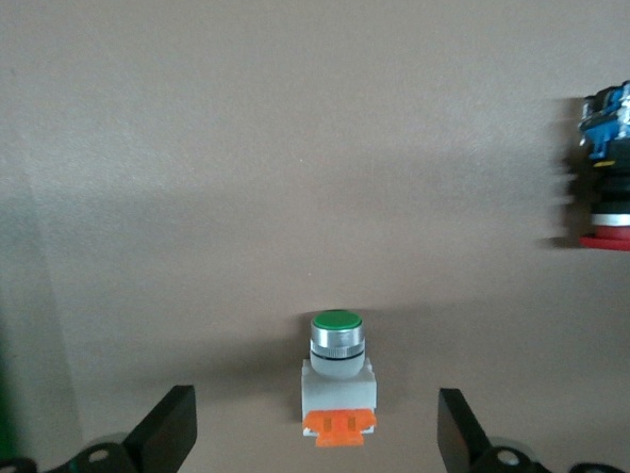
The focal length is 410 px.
[INFO] fingertip offset to the green-topped button seen at (338, 319): 8 mm right, 27 mm up and 46 mm forward
